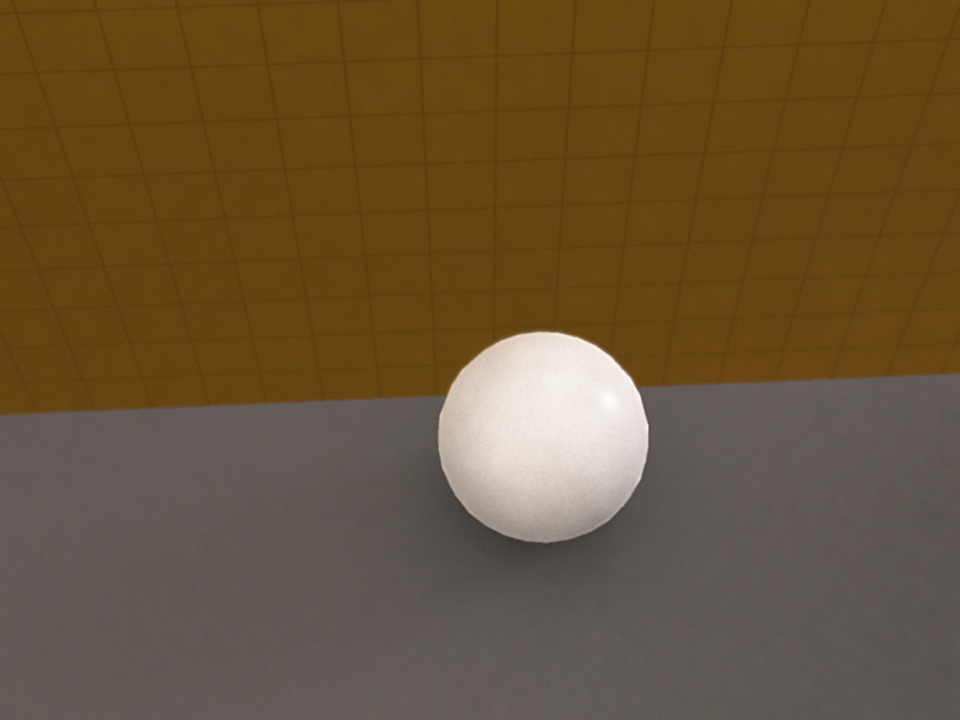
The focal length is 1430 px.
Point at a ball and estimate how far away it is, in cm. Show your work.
Pixel: (543, 437)
Endpoints: (438, 437), (647, 437)
Size in pixels = 647 − 438 = 209 px
Actual size ≈ 5.9 cm
Distance from the camera = focal length × actual size ÷ size in pixels = 1430 × 5.9 ÷ 209 = 40.4 cm
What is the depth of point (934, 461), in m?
0.45
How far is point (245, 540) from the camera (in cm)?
43.4
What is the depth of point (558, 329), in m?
1.04
